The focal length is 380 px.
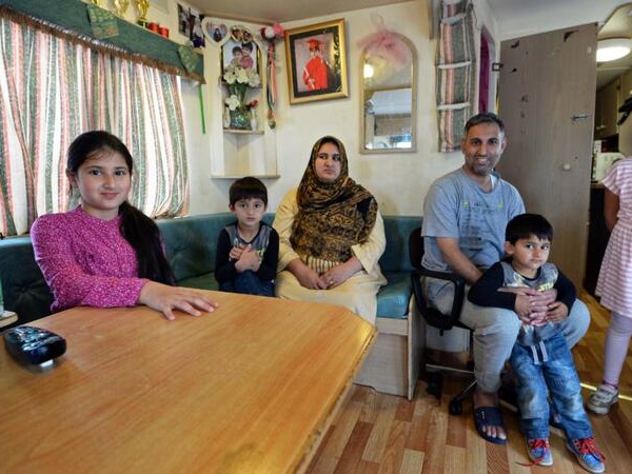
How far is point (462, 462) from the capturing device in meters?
1.37

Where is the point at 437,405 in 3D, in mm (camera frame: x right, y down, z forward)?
(567, 782, 1739)

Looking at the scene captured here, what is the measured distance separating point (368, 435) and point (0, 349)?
1.36 m

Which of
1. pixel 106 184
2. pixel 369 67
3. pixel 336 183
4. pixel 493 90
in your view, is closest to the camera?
pixel 106 184

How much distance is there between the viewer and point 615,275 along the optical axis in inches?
61.6

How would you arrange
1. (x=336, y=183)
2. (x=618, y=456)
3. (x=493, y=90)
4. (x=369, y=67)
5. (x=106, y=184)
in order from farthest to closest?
(x=493, y=90) → (x=369, y=67) → (x=336, y=183) → (x=618, y=456) → (x=106, y=184)

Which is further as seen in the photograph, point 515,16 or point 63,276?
point 515,16

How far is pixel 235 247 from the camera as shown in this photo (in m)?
1.82

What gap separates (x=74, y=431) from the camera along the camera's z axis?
38 cm

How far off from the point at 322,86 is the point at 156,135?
1232 mm

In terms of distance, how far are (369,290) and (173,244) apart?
1.19 meters

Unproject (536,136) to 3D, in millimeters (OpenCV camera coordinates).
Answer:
(1745, -794, 2932)

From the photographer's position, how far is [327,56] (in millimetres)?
2792

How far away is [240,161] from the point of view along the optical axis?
3127mm

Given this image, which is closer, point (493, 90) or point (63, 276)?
point (63, 276)

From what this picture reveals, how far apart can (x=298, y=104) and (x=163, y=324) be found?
8.49ft

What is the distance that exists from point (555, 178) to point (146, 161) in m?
2.97

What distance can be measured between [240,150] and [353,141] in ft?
3.09

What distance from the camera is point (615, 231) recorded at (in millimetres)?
1594

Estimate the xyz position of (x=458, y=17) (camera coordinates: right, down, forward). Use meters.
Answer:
(0.90, -1.38, 2.35)

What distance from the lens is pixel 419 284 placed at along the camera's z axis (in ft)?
5.86

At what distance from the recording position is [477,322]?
155 centimetres

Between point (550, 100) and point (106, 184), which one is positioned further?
point (550, 100)
